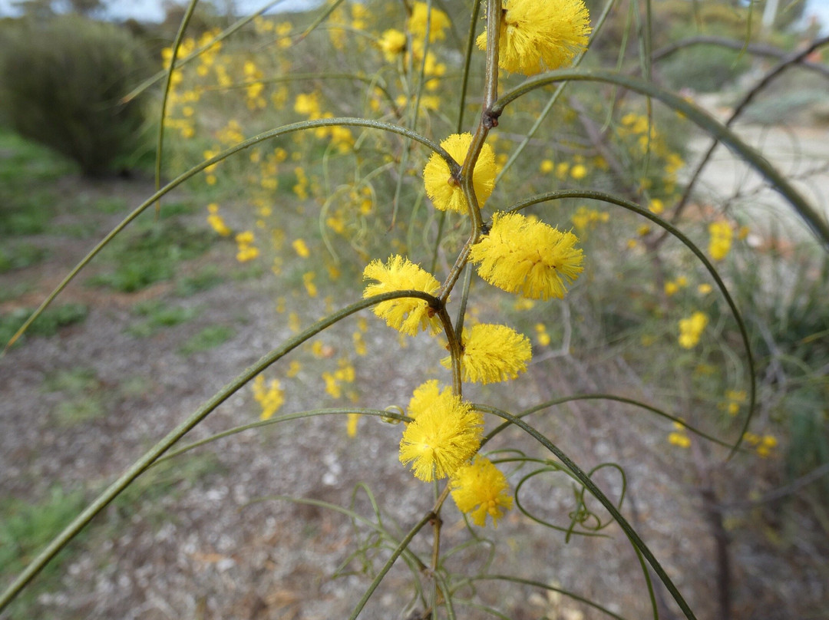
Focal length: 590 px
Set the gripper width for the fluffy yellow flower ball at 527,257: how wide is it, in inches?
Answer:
0.4
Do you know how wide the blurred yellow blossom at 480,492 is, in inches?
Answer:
0.4
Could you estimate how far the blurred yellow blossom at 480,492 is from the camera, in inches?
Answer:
3.9
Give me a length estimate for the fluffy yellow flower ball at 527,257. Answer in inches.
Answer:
0.6
